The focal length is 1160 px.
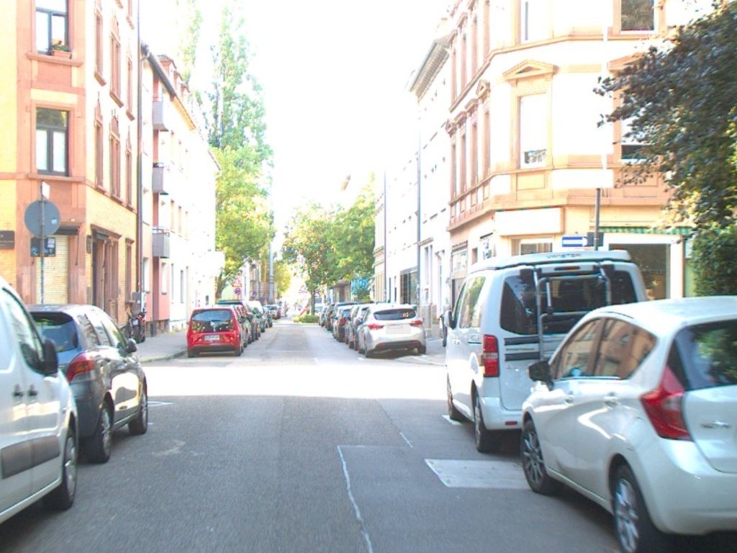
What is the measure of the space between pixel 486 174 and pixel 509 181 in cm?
271

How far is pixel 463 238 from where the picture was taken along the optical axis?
4069 cm

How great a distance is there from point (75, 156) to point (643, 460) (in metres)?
28.8

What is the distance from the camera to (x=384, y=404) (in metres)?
17.2

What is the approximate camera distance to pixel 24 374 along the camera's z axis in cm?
715

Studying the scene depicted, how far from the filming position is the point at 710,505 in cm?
653

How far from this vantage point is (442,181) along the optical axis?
46280 millimetres

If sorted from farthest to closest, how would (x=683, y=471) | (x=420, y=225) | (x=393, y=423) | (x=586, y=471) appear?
1. (x=420, y=225)
2. (x=393, y=423)
3. (x=586, y=471)
4. (x=683, y=471)

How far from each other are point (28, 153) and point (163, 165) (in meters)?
19.9

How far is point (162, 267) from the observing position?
52.4 meters

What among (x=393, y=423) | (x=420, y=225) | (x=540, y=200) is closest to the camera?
(x=393, y=423)

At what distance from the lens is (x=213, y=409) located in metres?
16.2

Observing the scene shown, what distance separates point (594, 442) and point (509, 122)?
2591cm

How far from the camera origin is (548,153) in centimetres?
3212

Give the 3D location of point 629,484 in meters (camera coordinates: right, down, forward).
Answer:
(1.60, 1.22, 7.18)

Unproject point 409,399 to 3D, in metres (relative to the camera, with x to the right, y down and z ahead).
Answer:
(0.62, 1.83, 18.03)

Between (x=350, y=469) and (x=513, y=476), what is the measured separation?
1451mm

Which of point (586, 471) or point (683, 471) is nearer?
point (683, 471)

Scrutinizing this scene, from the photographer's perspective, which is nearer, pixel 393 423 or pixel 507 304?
pixel 507 304

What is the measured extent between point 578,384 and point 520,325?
11.2 ft

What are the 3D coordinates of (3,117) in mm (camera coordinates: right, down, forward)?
(-10218, -4264, 32311)

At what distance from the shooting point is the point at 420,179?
5394cm
